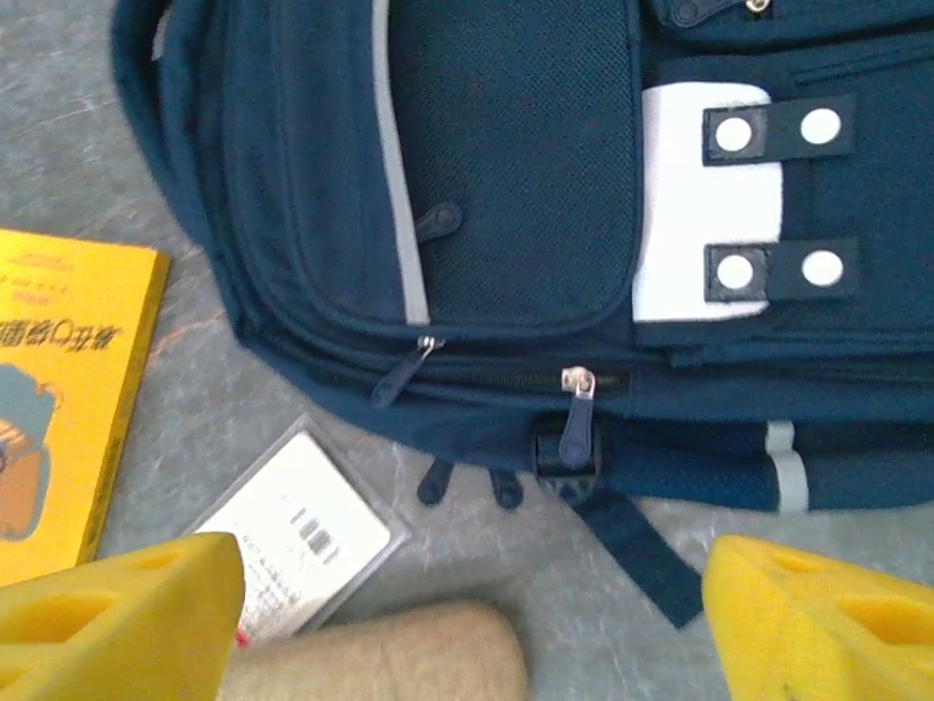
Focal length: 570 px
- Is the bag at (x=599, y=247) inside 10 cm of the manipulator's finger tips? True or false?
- false
